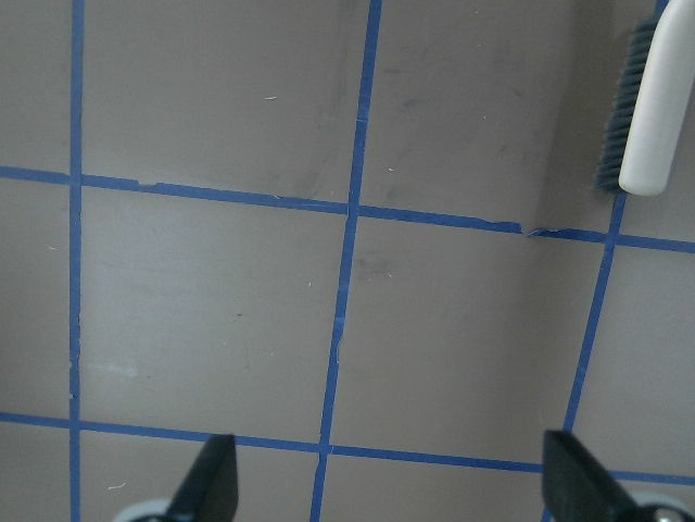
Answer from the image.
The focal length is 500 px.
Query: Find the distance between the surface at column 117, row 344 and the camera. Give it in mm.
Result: About 476 millimeters from the camera.
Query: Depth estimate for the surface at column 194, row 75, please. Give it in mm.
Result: The surface at column 194, row 75 sits about 425 millimeters away.
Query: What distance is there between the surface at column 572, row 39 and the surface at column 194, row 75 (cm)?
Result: Approximately 31.9 centimeters.
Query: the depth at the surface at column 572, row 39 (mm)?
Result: It's 421 millimeters away.
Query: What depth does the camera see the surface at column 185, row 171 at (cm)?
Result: About 44.2 centimeters.
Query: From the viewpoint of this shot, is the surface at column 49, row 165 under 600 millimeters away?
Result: yes
